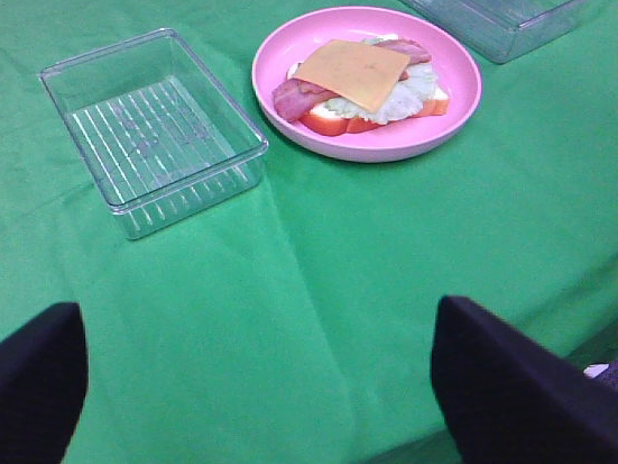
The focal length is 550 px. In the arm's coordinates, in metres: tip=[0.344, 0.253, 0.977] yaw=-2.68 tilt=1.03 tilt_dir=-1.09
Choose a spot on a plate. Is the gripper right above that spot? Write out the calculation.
Plate: at (405, 138)
Going straight down, the gripper lands: below the picture
Offset right in the picture ≈ 0.133 m
Offset up in the picture ≈ 0.297 m
Picture right, in the arm's axes = (cos(yaw), sin(yaw)) = (cos(-2.68), sin(-2.68)) = (-0.895, -0.445)
Picture up, in the arm's axes = (-sin(yaw), cos(yaw)) = (0.445, -0.895)
Move = offset right · picture right + offset up · picture up = 0.133 · (-0.895, -0.445) + 0.297 · (0.445, -0.895) = (0.013, -0.325) m
New position = tip + move = (0.344, 0.253) + (0.013, -0.325) = (0.357, -0.072) m
Distance to move = √(0.013² + (-0.325)²) = 0.325 m
Lined up (within 0.02 m)? 0.325 ≥ 0.02, so no
